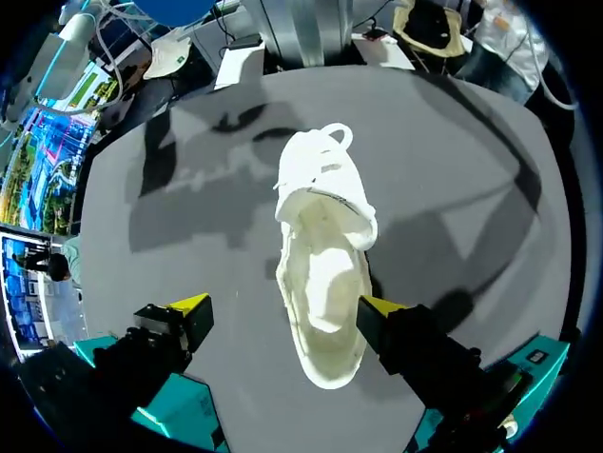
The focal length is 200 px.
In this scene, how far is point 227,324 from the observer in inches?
10.53

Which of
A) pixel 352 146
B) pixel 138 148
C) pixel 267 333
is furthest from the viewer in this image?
pixel 138 148

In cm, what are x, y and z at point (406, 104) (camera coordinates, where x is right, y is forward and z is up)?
(19.0, 27.5, 21.6)

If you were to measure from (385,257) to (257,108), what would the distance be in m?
0.32

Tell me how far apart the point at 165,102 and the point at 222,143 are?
205.0 cm

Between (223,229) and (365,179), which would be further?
(223,229)

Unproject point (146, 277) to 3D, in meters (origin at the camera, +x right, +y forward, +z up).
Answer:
(-0.305, 0.304, -0.103)

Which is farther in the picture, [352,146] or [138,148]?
[138,148]

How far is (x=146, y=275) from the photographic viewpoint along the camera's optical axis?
11.99 inches

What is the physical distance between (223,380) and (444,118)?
610 millimetres

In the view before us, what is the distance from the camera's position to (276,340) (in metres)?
0.25

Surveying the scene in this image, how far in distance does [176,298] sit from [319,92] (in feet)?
1.45

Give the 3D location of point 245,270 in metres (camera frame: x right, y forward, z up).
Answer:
(-0.079, 0.275, -0.063)

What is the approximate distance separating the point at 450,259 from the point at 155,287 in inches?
19.81

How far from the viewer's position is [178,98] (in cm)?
140.6

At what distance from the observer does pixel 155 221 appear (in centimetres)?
31.6

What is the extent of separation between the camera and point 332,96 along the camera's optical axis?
0.30 meters

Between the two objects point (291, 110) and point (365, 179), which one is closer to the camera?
point (365, 179)

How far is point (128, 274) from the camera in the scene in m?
0.31

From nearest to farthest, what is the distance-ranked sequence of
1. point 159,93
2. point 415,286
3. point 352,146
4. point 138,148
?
point 415,286
point 352,146
point 138,148
point 159,93

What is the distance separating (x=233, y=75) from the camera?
24.95 inches

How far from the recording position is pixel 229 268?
27.9 centimetres

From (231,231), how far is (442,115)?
425 mm
